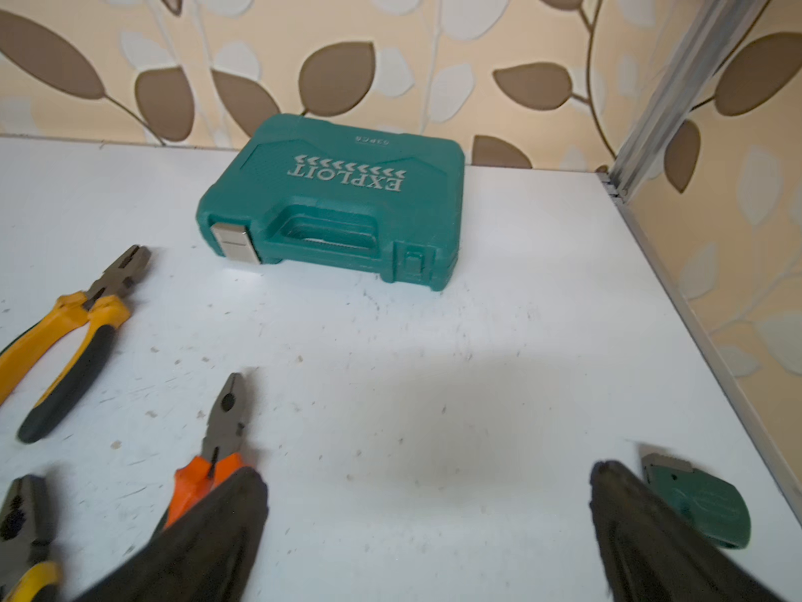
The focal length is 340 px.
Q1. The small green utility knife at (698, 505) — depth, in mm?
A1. around 233 mm

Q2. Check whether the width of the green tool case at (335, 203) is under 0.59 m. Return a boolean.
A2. true

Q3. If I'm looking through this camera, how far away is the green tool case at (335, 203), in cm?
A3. around 33.2 cm

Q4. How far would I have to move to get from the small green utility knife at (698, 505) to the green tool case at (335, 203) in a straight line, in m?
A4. around 0.367 m

